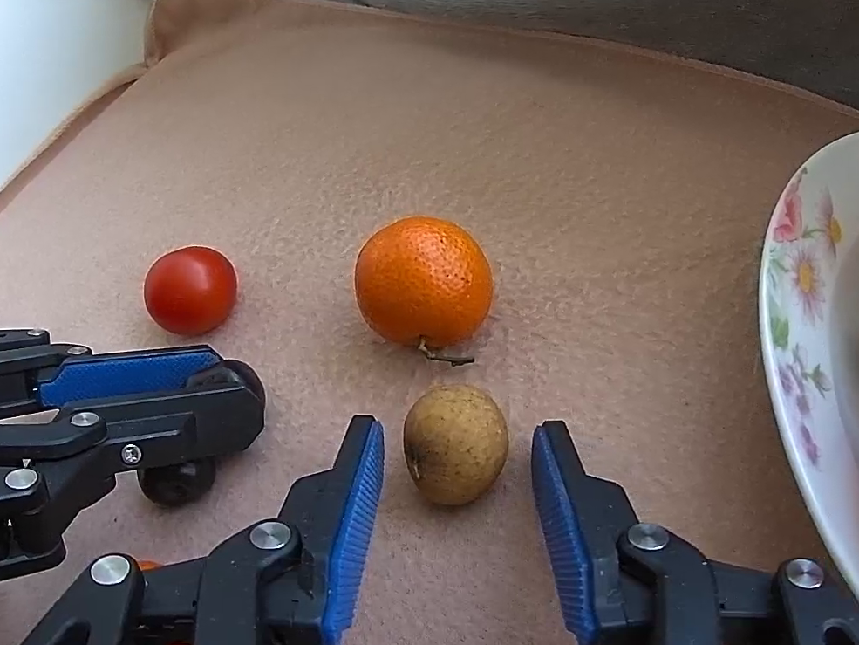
Operator: Suppose the cherry tomato near <188, 288> and the small brown round fruit near <455, 426> swapped positions. From the camera's view, which side of the cherry tomato near <188, 288> would the small brown round fruit near <455, 426> sit on, right or left?
Robot: left
Operator: Suppose a sheet of paper hides the photo's right half. Would most of the cherry tomato near <188, 288> be hidden?
Robot: no
